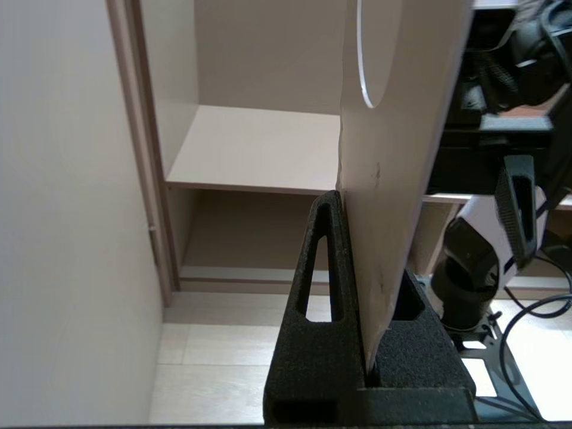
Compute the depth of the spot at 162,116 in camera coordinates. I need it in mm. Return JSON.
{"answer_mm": 866}
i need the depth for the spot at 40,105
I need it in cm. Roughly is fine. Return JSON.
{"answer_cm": 44}
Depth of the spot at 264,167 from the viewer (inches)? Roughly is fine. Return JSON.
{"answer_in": 41}
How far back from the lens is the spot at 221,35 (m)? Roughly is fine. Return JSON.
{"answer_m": 1.20}
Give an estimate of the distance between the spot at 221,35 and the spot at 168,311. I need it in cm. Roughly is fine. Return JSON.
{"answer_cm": 84}
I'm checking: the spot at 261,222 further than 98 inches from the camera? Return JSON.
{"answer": false}
